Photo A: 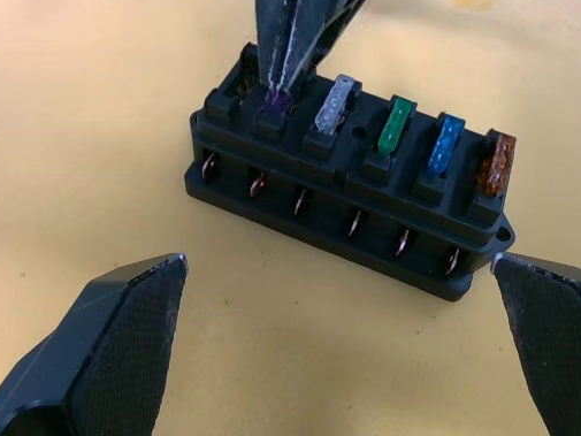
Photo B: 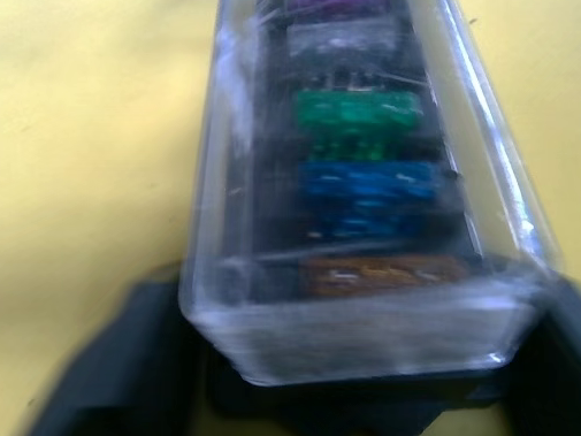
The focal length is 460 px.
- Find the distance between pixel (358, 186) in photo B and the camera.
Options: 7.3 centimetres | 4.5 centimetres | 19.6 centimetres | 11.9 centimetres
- 7.3 centimetres
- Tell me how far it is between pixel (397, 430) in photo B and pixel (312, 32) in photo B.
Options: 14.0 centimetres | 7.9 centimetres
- 7.9 centimetres
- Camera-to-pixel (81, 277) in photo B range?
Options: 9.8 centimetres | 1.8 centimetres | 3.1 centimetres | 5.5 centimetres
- 9.8 centimetres
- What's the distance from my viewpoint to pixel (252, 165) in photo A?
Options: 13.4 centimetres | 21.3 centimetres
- 13.4 centimetres
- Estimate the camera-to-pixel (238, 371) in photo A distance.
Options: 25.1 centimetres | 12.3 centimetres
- 12.3 centimetres
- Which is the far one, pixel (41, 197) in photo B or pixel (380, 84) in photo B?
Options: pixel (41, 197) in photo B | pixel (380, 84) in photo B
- pixel (41, 197) in photo B
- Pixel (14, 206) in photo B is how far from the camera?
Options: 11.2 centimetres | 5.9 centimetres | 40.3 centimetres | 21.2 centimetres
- 11.2 centimetres
